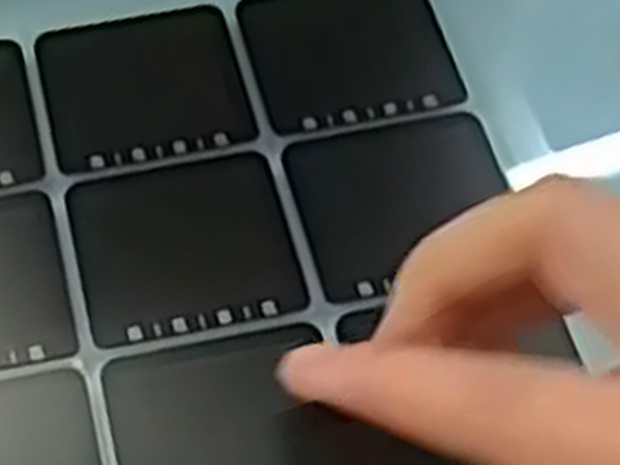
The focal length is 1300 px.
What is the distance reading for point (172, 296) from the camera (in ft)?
1.071

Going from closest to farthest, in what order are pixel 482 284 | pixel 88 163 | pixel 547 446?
pixel 547 446 < pixel 482 284 < pixel 88 163

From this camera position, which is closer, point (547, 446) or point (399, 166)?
point (547, 446)

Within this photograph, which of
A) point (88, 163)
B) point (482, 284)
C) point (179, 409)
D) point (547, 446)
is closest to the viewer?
point (547, 446)

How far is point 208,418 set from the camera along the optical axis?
0.310 meters

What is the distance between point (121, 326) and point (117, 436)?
0.095 ft

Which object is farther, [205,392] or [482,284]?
[205,392]

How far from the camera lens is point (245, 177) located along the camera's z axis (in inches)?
13.68

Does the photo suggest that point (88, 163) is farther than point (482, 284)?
Yes

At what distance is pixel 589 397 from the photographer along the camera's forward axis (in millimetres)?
222

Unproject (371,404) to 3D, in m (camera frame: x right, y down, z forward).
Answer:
(0.011, 0.031, 0.239)

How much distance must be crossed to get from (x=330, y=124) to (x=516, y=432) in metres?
0.149

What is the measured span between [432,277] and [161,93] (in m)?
0.133

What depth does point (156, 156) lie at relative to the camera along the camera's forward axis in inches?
13.73

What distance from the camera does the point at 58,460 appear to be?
0.992ft

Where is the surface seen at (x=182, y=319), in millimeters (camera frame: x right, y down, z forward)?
(-32, 22, 324)

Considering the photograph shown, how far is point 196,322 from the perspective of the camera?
324mm

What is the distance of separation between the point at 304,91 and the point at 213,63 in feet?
0.089

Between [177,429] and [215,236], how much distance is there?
2.14 inches

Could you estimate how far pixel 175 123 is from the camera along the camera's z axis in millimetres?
354

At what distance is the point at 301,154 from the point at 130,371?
79mm

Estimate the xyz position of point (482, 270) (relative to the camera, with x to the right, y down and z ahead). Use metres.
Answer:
(0.031, 0.007, 0.246)

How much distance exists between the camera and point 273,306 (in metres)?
0.328
